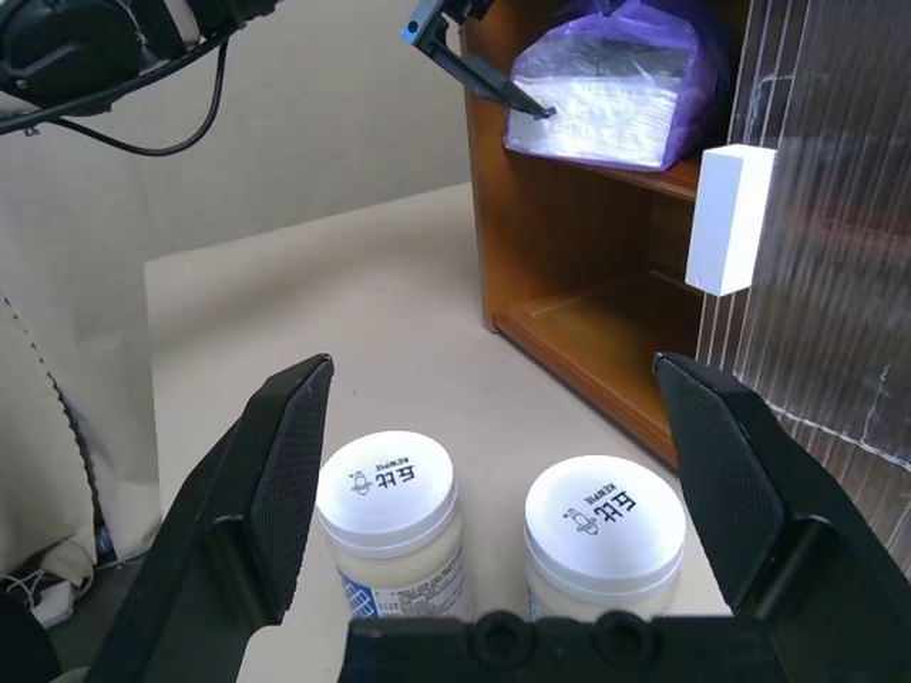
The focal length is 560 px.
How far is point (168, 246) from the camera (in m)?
0.909
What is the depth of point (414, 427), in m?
0.341
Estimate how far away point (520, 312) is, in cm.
39.9
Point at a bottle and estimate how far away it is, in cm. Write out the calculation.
Position in the image: (387, 498)
Edges: (329, 541), (461, 520)
Span in the image = √((461 − 329)² + (541 − 520)²) = 134 px
Real span ≈ 4.6 cm
Distance from the camera = focal length × real span ÷ span in the image = 560 × 4.6 ÷ 134 = 19.2 cm
